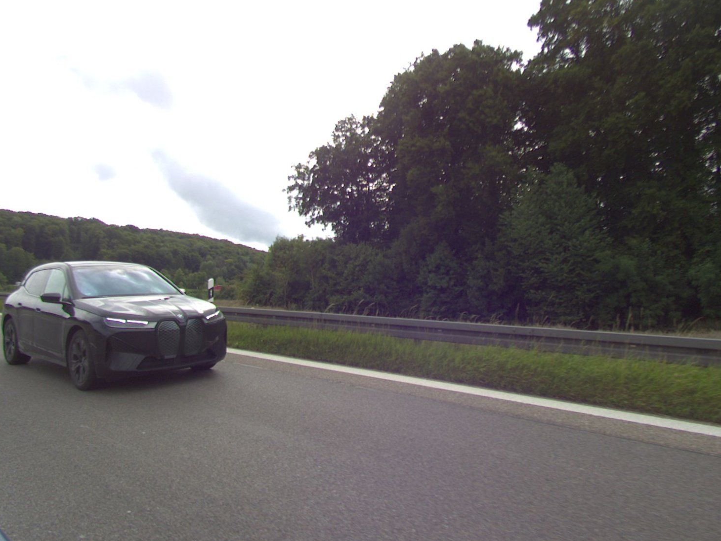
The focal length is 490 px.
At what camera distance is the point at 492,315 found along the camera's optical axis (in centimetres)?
4451

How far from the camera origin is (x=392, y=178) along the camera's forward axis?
207 ft

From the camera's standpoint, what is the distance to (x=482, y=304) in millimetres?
44070

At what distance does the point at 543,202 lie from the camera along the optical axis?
42.1 metres

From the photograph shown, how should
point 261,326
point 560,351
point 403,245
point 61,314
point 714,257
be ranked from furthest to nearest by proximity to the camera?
point 403,245
point 714,257
point 261,326
point 61,314
point 560,351

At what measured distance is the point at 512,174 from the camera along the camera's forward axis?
4486 cm

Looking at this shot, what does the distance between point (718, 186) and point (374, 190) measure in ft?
142

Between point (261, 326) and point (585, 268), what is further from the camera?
point (585, 268)

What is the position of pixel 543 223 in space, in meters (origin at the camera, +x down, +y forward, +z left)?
(-3.91, 41.79, -15.66)

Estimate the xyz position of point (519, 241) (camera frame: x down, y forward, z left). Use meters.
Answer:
(-2.56, 44.95, -14.54)

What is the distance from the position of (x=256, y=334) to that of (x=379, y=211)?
2739 inches

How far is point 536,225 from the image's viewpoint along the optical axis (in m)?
40.5

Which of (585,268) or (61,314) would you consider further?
(585,268)

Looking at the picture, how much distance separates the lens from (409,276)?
50.8 m

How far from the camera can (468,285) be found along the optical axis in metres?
46.6

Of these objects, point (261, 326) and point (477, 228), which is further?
point (477, 228)

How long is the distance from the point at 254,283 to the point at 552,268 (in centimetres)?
3579

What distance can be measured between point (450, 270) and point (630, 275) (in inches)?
617

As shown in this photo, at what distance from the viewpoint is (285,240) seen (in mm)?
64872

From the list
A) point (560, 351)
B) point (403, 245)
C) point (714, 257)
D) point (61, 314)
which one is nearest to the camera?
point (560, 351)

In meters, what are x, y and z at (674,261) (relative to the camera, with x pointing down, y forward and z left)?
(-0.69, 38.02, -24.29)

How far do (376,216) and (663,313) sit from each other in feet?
123

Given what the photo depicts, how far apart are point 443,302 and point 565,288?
11013 mm
